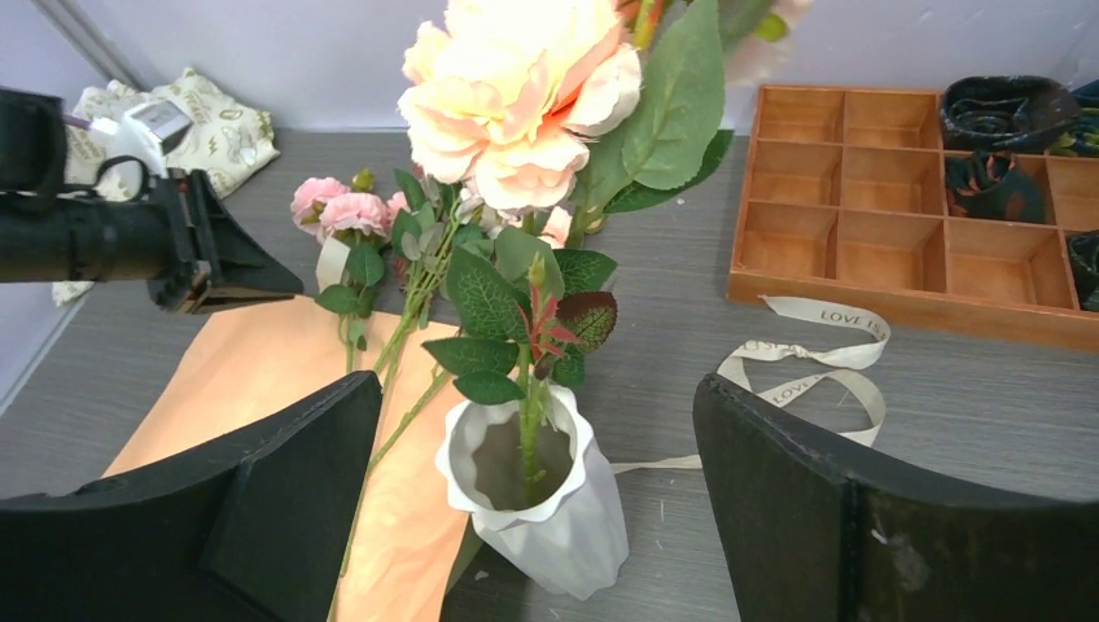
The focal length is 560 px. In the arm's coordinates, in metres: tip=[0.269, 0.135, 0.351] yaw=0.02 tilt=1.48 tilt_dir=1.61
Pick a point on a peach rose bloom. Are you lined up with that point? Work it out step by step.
Peach rose bloom: at (524, 77)
Where the gripper would land, going straight down: (591, 524)
Gap right in the image ≈ 0.007 m (measured in the arm's xy plane; from this camera angle, the point appears left of the landing spot)
Gap up in the image ≈ 0.060 m
Image right, in the arm's axes = (cos(yaw), sin(yaw)) = (cos(0.02), sin(0.02)) = (1.000, 0.020)
Image up, in the arm's axes = (-sin(yaw), cos(yaw)) = (-0.020, 1.000)
Move = gap right · image right + gap up · image up = 0.007 · (1.000, 0.020) + 0.060 · (-0.020, 1.000) = (0.006, 0.060) m
New position = tip + move = (0.269, 0.135) + (0.006, 0.060) = (0.275, 0.195) m
Length of the move = √(0.006² + 0.060²) = 0.060 m
Lined up (within 0.02 m)? 0.060 ≥ 0.02, so no
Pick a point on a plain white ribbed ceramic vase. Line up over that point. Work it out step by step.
Plain white ribbed ceramic vase: at (559, 538)
Where the gripper would land, going straight down: (591, 524)
Gap right in the image ≈ -0.015 m
Gap up in the image ≈ -0.008 m
Image right, in the arm's axes = (cos(yaw), sin(yaw)) = (cos(0.02), sin(0.02)) = (1.000, 0.020)
Image up, in the arm's axes = (-sin(yaw), cos(yaw)) = (-0.020, 1.000)
Move = gap right · image right + gap up · image up = -0.015 · (1.000, 0.020) + (-0.008) · (-0.020, 1.000) = (-0.015, -0.008) m
New position = tip + move = (0.269, 0.135) + (-0.015, -0.008) = (0.254, 0.127) m
Length of the move = √((-0.015)² + (-0.008)²) = 0.017 m
Lined up already (within 0.02 m)? 0.017 < 0.02, so yes
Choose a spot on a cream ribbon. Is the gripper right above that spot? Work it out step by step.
Cream ribbon: at (818, 311)
Where the gripper would land, going straight down: (591, 524)
Gap right in the image ≈ 0.195 m
Gap up in the image ≈ 0.217 m
Image right, in the arm's axes = (cos(yaw), sin(yaw)) = (cos(0.02), sin(0.02)) = (1.000, 0.020)
Image up, in the arm's axes = (-sin(yaw), cos(yaw)) = (-0.020, 1.000)
Move = gap right · image right + gap up · image up = 0.195 · (1.000, 0.020) + 0.217 · (-0.020, 1.000) = (0.191, 0.221) m
New position = tip + move = (0.269, 0.135) + (0.191, 0.221) = (0.460, 0.356) m
Length of the move = √(0.191² + 0.221²) = 0.292 m
Lined up (within 0.02 m)? 0.292 ≥ 0.02, so no
